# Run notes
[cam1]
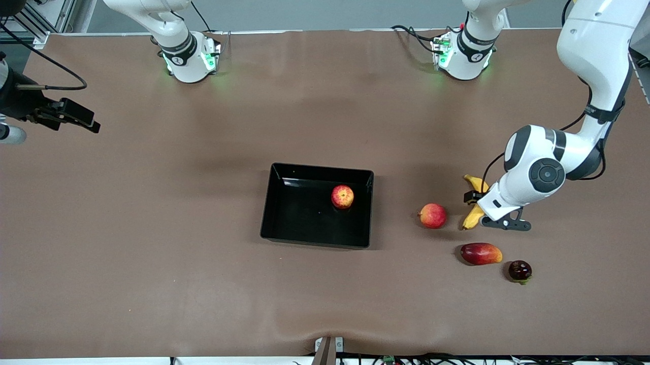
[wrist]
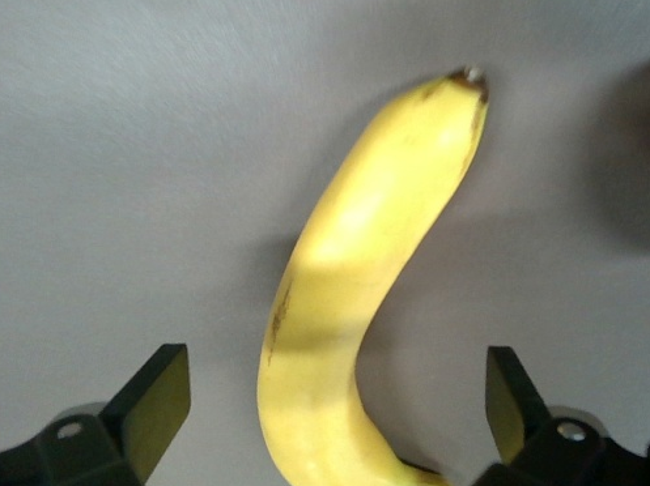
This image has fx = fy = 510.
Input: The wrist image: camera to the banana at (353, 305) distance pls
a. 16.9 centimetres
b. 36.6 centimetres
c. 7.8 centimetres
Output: a
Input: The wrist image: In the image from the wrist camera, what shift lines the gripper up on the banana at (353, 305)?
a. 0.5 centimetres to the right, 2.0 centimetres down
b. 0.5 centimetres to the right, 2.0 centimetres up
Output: b
